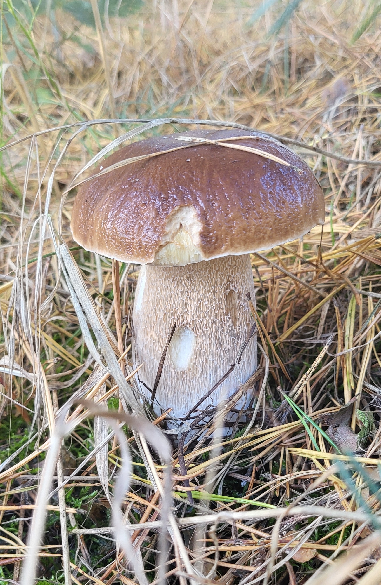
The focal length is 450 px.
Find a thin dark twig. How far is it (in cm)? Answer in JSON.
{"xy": [202, 414], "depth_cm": 22.6}
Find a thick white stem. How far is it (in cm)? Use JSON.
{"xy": [195, 330], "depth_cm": 23.0}
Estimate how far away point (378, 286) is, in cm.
27.3
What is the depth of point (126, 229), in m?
0.187
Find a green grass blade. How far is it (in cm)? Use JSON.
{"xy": [223, 499], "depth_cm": 19.1}
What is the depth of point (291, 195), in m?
0.192
